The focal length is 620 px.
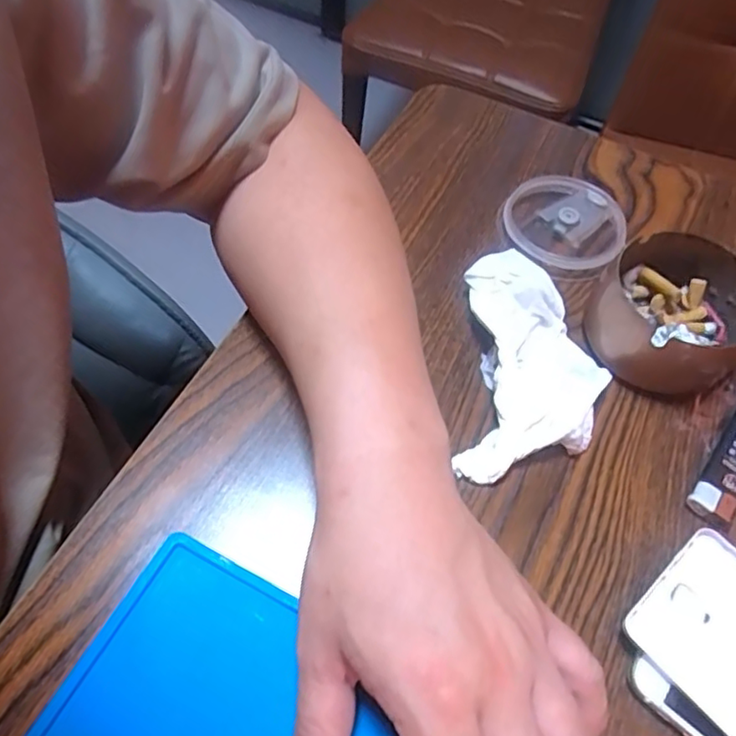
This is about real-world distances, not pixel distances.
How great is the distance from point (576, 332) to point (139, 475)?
0.265 metres

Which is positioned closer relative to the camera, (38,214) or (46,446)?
(38,214)

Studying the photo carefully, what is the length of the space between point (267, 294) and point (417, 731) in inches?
8.02

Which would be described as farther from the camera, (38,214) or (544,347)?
(544,347)

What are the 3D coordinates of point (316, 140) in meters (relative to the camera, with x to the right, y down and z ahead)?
(-0.028, -0.125, 0.339)

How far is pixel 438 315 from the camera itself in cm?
38.1

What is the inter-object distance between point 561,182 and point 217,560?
0.331 m

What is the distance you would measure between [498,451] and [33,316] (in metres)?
0.238

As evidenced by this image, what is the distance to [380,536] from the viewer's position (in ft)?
0.783

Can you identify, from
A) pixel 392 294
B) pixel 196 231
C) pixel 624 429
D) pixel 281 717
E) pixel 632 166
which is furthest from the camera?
pixel 196 231

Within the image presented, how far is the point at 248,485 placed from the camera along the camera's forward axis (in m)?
0.312

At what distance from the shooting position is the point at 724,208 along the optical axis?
0.448m

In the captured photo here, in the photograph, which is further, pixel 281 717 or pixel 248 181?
pixel 248 181

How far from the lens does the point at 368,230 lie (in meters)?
0.318

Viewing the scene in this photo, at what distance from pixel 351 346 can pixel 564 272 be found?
0.191m

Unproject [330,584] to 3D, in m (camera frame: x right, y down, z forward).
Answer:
(-0.014, 0.083, 0.236)

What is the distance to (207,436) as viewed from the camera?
326mm

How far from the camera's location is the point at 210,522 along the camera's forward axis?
30.0 centimetres

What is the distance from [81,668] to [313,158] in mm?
267

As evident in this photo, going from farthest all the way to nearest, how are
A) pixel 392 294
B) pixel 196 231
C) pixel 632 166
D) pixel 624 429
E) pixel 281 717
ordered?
pixel 196 231 > pixel 632 166 > pixel 624 429 > pixel 392 294 > pixel 281 717

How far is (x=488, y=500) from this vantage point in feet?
1.040

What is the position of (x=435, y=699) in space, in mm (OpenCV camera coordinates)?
(23, 111, 207)

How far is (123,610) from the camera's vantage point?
276 millimetres
